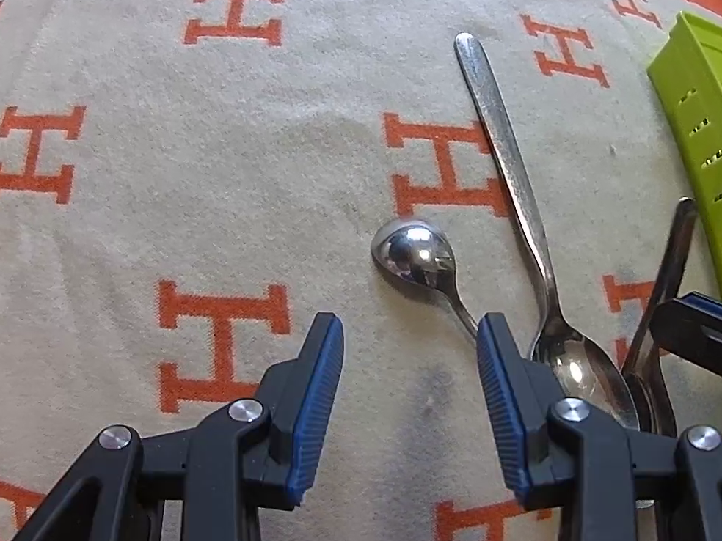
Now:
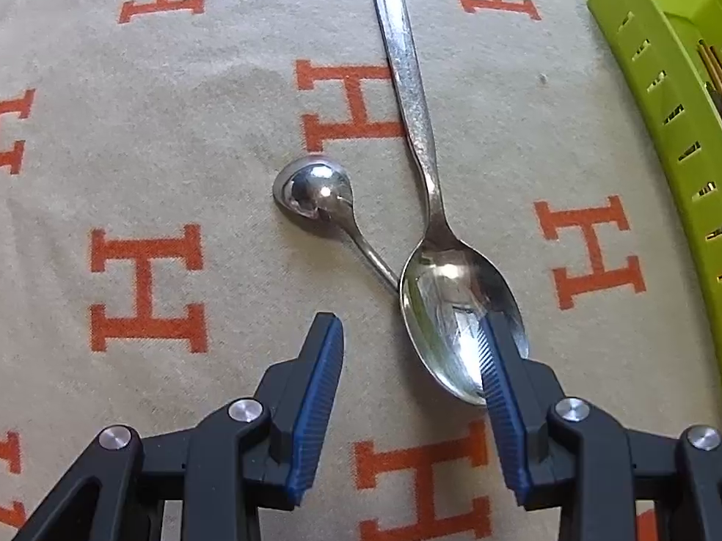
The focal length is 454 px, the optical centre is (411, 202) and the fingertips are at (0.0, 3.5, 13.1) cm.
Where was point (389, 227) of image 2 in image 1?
[477, 297]
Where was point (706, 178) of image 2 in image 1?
out of view
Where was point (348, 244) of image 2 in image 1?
[448, 312]
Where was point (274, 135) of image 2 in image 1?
[364, 194]
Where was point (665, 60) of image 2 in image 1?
out of view
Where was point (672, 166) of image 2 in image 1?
[717, 241]
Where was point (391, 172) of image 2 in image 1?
[480, 241]
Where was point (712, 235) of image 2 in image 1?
out of view
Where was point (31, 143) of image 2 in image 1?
[82, 169]
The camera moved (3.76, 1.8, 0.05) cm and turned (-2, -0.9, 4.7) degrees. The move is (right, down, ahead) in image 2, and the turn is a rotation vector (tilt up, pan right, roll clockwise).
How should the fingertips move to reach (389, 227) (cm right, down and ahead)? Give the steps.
Match in image 1: (477, 297)
Lens distortion: small
Corrected for the turn = (477, 297) rotated by (2, 0.9, -4.7) degrees = (491, 275)
Shift in x = 491 - 389 = 102 px
Pixels from centre = 491 - 411 = 80 px
Depth = (focal length * move right - pixels from centre * move ahead) / shift = (454 * 3.76 - 80 * 0.05) / 102 = (1707.04 - 4) / 102 = 1703.04 / 102 = 16.7 cm
Right of the camera = (x - centre x) * depth / focal length = (389 - 411) * 16.7 / 454 = -0.8 cm
Down from the camera = (y - centre y) * depth / focal length = (227 - 202) * 16.7 / 454 = 0.9 cm
From the fingertips = (right, down, depth) - fingertips = (-0.8, 0.9, 16.7) - (0.0, 3.5, 13.1) = (-0.8, -2.6, 3.6) cm
Between the fingers? no
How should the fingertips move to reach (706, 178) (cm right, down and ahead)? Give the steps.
Match in image 1: out of view, so can't triangulate
Estimated depth ~ 17.6 cm
Right of the camera ~ 13.6 cm
Down from the camera ~ -1.1 cm
From the fingertips = (right, down, depth) - fingertips = (13.6, -1.1, 17.6) - (0.0, 3.5, 13.1) = (13.6, -4.6, 4.5) cm
Between the fingers? no
